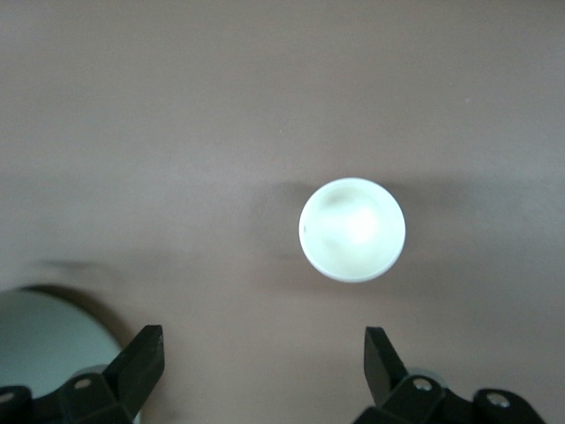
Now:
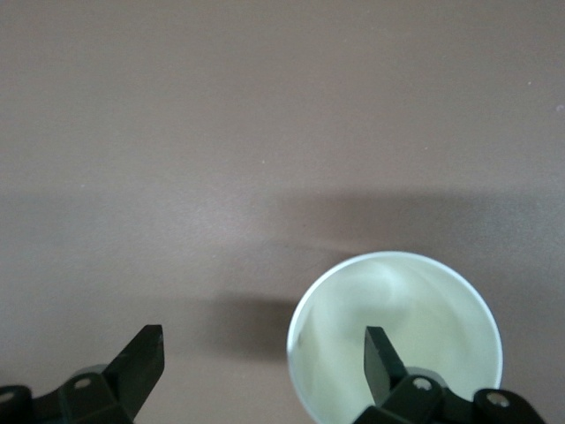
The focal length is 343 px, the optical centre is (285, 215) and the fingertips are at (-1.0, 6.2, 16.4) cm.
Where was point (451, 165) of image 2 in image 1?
[400, 135]
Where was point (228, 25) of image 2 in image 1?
[254, 37]
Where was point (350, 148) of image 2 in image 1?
[337, 123]
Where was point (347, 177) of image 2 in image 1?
[335, 141]
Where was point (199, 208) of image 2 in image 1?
[238, 161]
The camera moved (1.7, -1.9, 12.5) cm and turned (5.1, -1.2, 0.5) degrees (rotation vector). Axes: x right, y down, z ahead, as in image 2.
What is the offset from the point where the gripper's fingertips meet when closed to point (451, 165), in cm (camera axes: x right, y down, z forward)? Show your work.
Same point in image 1: (400, 135)
Lens distortion: small
Without the rotation = (400, 135) rotated by (-5.1, 1.2, -0.5) degrees = (405, 165)
Shift in x = 405 - 451 = -46 px
Pixels from centre = 405 - 285 = 120 px
Depth = (focal length * move right - pixels from centre * move ahead) / shift = (343 * 1.7 - 120 * 12.5) / (-46) = (583.1 - 1500) / (-46) = -916.9 / (-46) = 19.9 cm
Right of the camera = (x - centre x) * depth / focal length = (451 - 285) * 19.9 / 343 = 9.6 cm
Down from the camera = (y - centre y) * depth / focal length = (165 - 215) * 19.9 / 343 = -2.9 cm
From the fingertips = (right, down, depth) - fingertips = (9.6, -2.9, 19.9) - (-1.0, 6.2, 16.4) = (10.6, -9.1, 3.5) cm
Is that point where the fingertips would close? no
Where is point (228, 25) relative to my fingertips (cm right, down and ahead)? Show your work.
Same point in image 1: (254, 37)
Lens distortion: small
Without the rotation = (254, 37) rotated by (-5.1, 1.2, -0.5) degrees = (261, 75)
Shift in y = 75 - 25 = 50 px
Pixels from centre = 75 - 215 = -140 px
Depth = (focal length * move down - pixels from centre * move ahead) / shift = (343 * (-1.9) - (-140) * 12.5) / 50 = (-651.7 - (-1750)) / 50 = 1098.3 / 50 = 22.0 cm
Right of the camera = (x - centre x) * depth / focal length = (228 - 285) * 22.0 / 343 = -3.7 cm
Down from the camera = (y - centre y) * depth / focal length = (25 - 215) * 22.0 / 343 = -12.2 cm
From the fingertips = (right, down, depth) - fingertips = (-3.7, -12.2, 22.0) - (-1.0, 6.2, 16.4) = (-2.7, -18.4, 5.6) cm
Is that point where the fingertips would close? no
